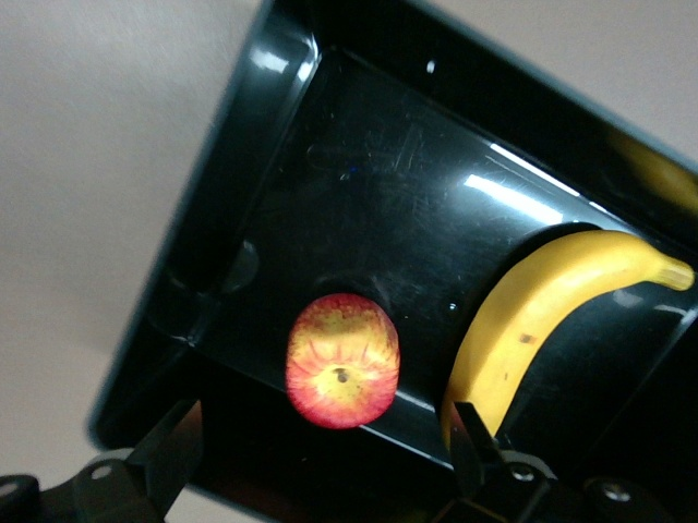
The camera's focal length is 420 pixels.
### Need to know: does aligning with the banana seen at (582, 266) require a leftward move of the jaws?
No

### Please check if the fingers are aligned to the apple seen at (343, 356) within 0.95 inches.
Yes

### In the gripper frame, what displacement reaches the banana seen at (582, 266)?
Right 5.6 inches, then up 2.2 inches, then forward 3.3 inches

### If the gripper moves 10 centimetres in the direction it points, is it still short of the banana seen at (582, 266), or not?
No

